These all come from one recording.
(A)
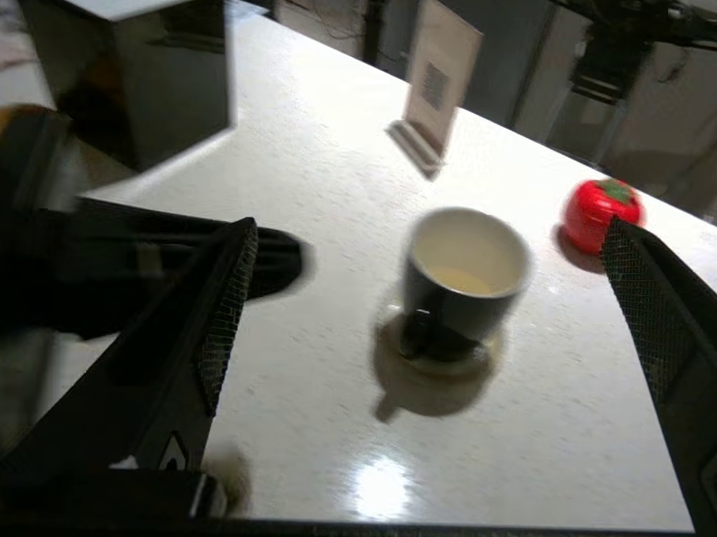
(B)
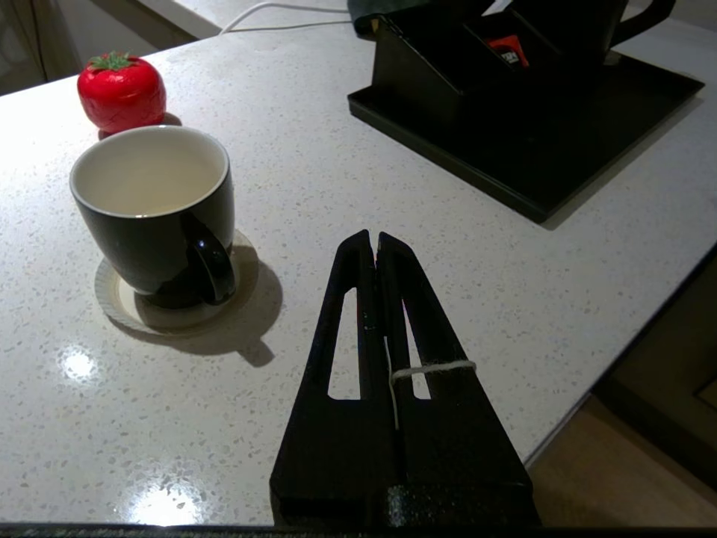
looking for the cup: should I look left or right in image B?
left
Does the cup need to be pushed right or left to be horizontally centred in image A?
left
